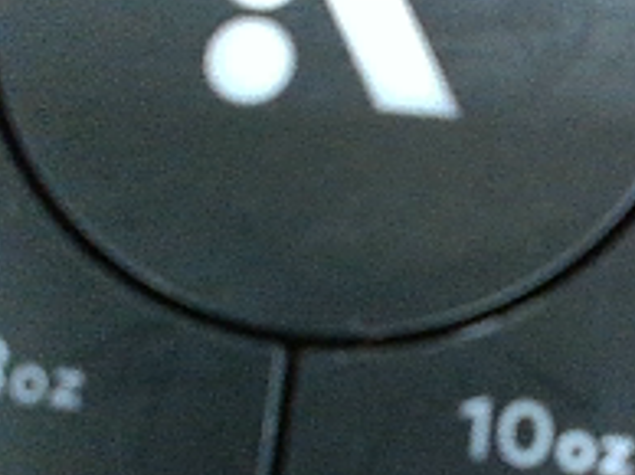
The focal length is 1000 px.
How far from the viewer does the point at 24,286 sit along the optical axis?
0.053 metres

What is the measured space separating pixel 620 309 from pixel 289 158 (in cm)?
1.9

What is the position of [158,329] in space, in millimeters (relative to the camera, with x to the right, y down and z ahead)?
(-8, 5, 53)

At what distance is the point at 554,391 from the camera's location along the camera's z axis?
0.051 m

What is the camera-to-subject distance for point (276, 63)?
0.177 feet

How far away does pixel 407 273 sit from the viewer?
0.052 meters

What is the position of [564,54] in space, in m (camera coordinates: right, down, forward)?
(0.013, -0.010, 0.052)

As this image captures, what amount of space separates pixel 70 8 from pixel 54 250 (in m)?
0.013

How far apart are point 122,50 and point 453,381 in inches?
0.98

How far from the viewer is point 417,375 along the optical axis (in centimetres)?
5.1

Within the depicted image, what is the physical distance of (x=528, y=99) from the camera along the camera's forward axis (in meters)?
0.052

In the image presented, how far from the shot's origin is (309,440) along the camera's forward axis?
0.168 ft

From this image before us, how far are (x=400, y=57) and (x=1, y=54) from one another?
0.071 feet

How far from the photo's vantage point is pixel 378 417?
51 mm

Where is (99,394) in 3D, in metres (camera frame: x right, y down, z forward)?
(-0.011, 0.008, 0.052)

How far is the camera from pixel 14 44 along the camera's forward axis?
5.5 cm
